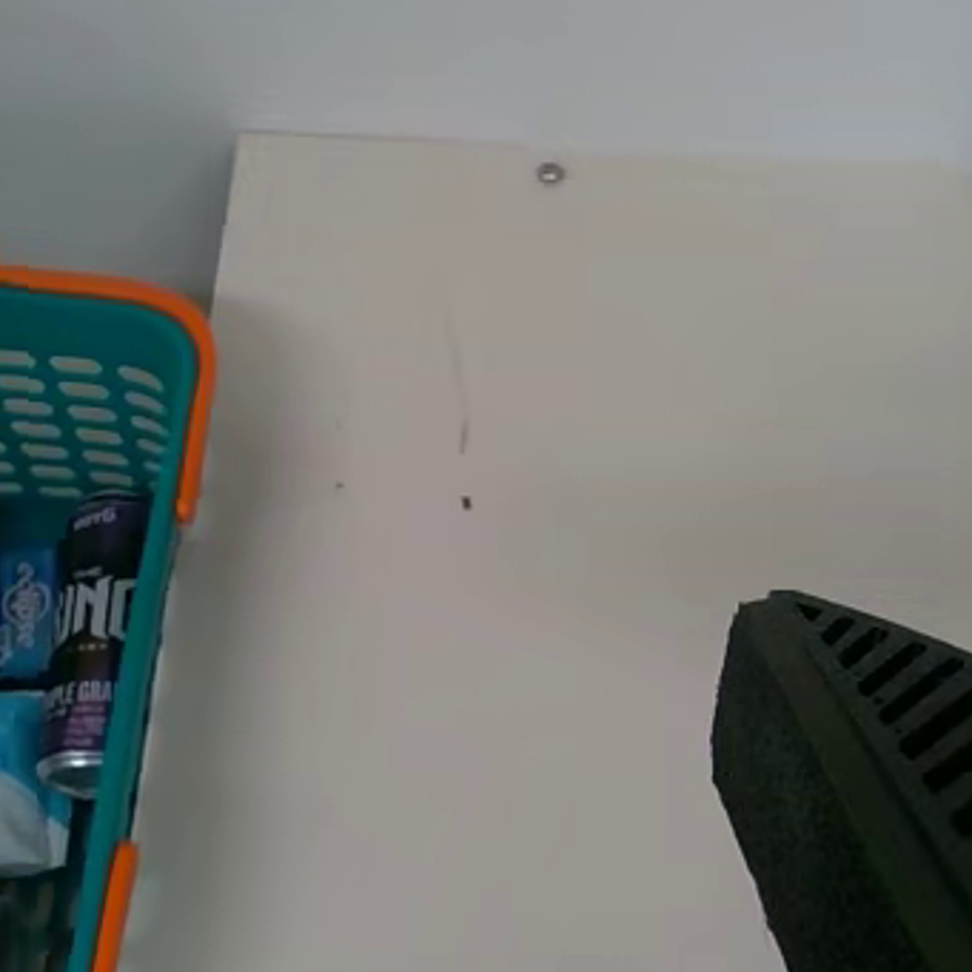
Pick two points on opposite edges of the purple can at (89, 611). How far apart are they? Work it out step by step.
Real size ≈ 15.6 cm
Edges: (57, 783), (112, 492)
Size in the image = √((112 - 57)² + (783 - 492)²) = 296 px
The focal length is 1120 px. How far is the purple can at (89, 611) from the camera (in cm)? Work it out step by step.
Depth = focal length × real size / size in the image = 1120 × 15.6 / 296 = 59.0 cm
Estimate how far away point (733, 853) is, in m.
0.436
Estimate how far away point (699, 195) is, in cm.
59.3
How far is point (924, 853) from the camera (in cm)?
7.9
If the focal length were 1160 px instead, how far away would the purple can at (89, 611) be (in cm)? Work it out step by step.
Depth = focal length × real size / size in the image = 1160 × 15.6 / 296 = 61.1 cm
